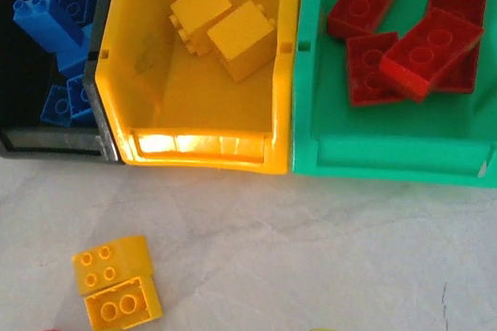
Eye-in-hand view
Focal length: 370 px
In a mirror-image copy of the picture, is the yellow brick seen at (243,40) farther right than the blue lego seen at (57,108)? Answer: no
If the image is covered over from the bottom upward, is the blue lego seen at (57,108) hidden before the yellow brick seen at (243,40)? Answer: yes
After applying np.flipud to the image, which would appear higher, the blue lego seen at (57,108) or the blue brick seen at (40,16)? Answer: the blue lego
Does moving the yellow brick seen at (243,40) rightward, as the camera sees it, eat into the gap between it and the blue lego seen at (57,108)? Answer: no
